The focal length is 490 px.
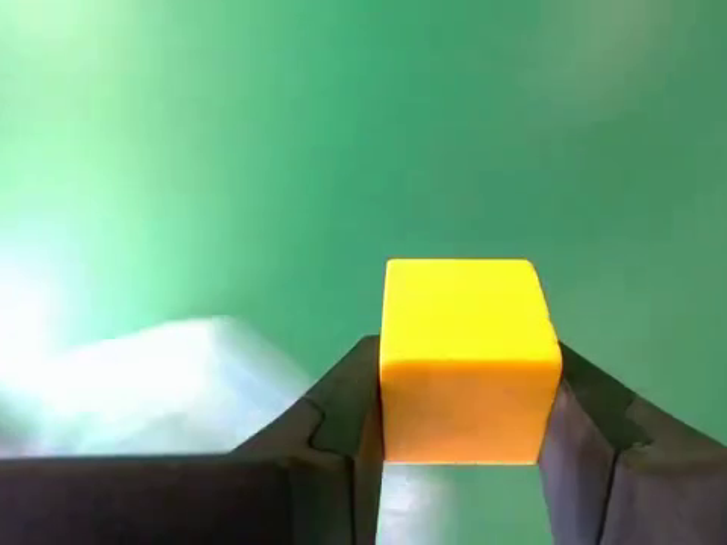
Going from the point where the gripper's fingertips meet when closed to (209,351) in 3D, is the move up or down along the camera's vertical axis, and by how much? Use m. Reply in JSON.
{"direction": "down", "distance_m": 0.028}

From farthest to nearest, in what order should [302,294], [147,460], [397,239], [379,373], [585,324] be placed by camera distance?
1. [302,294]
2. [397,239]
3. [585,324]
4. [379,373]
5. [147,460]

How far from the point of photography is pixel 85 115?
29.8cm

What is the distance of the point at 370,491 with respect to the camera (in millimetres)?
83

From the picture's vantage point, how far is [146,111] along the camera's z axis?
28.0cm

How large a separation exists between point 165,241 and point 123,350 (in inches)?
3.49

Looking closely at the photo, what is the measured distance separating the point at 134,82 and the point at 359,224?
0.491 ft

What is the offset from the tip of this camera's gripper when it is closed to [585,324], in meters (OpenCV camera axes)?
(0.079, 0.003, 0.104)

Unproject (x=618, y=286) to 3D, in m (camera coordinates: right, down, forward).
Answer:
(0.111, 0.006, 0.203)

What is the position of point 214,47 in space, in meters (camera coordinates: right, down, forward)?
(-0.074, -0.113, 0.253)

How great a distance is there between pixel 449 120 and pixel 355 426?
175mm

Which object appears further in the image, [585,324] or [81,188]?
[81,188]

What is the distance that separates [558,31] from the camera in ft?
0.62

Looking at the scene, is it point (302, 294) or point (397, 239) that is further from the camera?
point (302, 294)

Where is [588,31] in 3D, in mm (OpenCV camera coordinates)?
(89, -95, 185)

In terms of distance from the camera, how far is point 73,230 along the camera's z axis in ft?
1.06

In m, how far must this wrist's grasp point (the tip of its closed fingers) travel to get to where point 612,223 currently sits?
0.13

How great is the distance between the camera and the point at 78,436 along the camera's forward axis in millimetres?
377

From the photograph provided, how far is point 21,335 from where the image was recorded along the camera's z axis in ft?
1.22

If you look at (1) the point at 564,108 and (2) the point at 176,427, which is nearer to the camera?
(1) the point at 564,108

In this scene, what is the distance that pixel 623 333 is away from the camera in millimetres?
207

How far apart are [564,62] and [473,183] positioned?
0.200 feet

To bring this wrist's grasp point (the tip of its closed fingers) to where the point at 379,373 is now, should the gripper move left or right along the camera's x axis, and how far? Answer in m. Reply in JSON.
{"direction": "left", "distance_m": 0.018}

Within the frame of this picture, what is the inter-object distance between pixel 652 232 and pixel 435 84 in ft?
0.37

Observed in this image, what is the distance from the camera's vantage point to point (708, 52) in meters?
0.17

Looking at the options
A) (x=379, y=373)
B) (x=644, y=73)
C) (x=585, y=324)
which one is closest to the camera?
(x=379, y=373)

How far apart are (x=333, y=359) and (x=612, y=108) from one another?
0.18 meters
